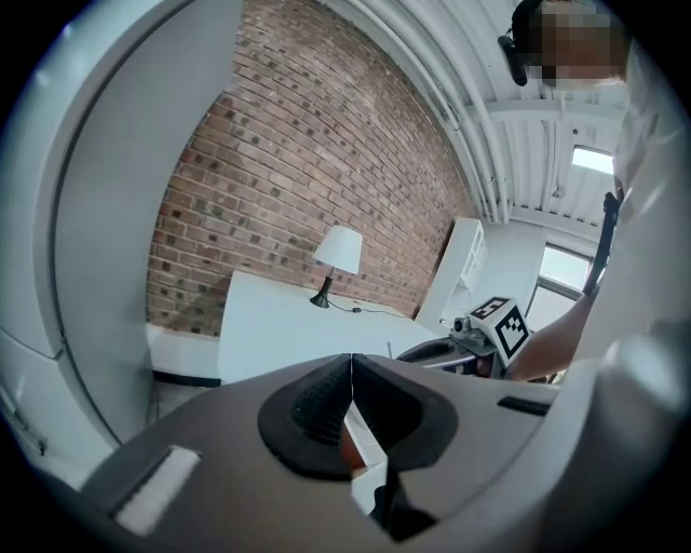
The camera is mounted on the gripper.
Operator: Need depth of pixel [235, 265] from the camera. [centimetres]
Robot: Looks like 67.9 cm.
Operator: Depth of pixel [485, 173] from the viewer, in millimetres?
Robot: Roughly 1372 mm.
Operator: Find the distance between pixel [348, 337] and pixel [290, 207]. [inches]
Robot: About 25.3 in.
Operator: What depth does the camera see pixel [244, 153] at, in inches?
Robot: Depth: 21.4 in.
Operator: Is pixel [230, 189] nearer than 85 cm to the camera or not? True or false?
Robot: True.
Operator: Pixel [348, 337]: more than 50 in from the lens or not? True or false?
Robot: False.
